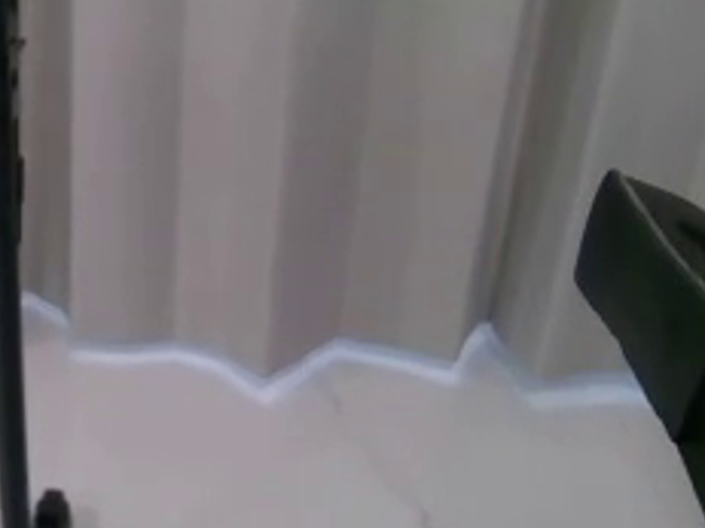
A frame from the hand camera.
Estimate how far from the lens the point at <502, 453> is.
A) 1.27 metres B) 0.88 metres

A

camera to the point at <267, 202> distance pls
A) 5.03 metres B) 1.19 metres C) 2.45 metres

B

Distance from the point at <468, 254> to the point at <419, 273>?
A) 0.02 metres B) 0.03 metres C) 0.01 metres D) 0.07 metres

D

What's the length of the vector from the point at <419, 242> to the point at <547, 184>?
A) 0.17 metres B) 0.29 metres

A

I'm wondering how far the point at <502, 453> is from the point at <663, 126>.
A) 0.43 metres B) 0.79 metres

A

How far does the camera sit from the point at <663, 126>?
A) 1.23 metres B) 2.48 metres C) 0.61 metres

A

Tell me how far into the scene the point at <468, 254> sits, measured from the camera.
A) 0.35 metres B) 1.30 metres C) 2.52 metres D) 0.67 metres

B

